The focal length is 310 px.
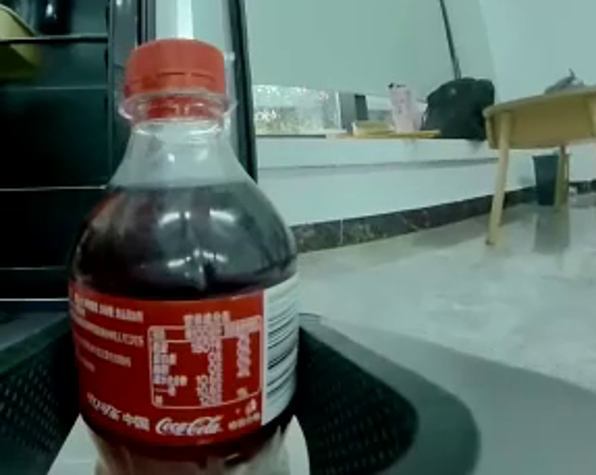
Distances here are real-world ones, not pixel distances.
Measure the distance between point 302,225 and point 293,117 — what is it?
1.681 feet

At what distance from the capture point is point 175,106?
0.059 meters

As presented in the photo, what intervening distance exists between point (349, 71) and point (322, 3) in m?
0.350

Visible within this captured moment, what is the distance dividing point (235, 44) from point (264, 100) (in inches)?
23.42

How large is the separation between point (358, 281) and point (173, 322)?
81.2 cm

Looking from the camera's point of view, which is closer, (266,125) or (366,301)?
(366,301)

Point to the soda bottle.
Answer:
(183, 347)

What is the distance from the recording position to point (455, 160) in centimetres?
148.3

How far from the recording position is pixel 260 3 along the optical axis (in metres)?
1.066

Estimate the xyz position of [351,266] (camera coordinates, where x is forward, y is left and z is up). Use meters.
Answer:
(0.968, -0.157, -0.085)

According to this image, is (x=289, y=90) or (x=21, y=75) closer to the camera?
(x=21, y=75)

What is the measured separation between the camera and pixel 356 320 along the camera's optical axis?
623 mm

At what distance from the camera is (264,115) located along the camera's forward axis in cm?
119.9

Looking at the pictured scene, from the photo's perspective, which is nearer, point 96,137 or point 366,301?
point 96,137

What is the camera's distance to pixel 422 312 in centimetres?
64.6

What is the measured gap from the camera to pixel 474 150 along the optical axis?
1554 mm

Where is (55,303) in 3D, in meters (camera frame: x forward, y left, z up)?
(0.322, 0.293, -0.102)

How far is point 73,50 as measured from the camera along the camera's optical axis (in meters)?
0.436
